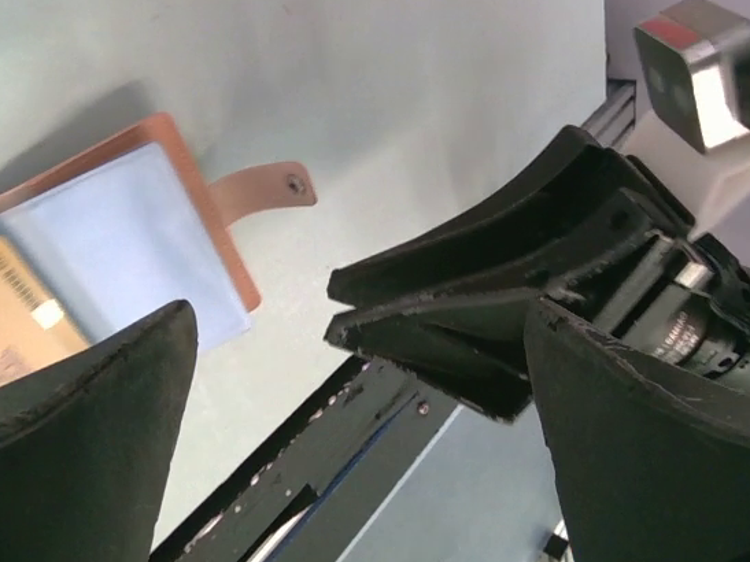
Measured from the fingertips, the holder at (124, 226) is 13 cm away.
